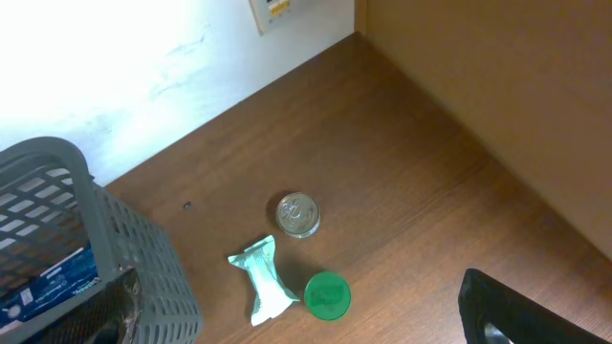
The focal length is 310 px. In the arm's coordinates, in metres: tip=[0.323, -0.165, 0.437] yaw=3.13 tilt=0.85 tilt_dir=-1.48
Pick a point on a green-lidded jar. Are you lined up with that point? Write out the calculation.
Green-lidded jar: pixel (328, 290)
Going straight down, the gripper lands at: (333, 302)
Gap right in the image: about -0.006 m
Gap up in the image: about 0.017 m
Image right, in the arm's axes = (cos(yaw), sin(yaw)) = (cos(3.13), sin(3.13)) = (-1.000, 0.012)
Image up, in the arm's axes = (-sin(yaw), cos(yaw)) = (-0.012, -1.000)
Move = gap right * image right + gap up * image up = -0.006 * (-1.000, 0.012) + 0.017 * (-0.012, -1.000) = (0.006, -0.017) m
Goal = tip + move = (0.323, -0.165) + (0.006, -0.017) = (0.329, -0.182) m
Distance to move = sqrt(0.006^2 + (-0.017)^2) = 0.018 m
Lined up (within 0.02 m)? 0.018 < 0.02, so yes
